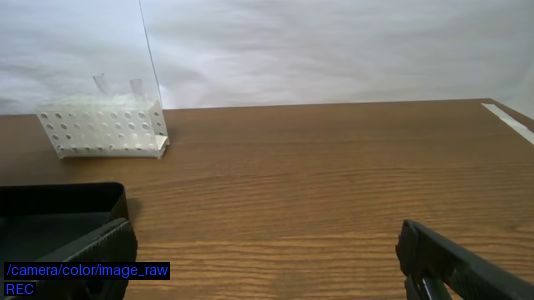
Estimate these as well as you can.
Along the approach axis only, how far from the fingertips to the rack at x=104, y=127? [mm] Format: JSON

{"value_mm": 296}

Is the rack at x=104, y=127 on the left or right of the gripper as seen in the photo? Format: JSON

{"value": "left"}

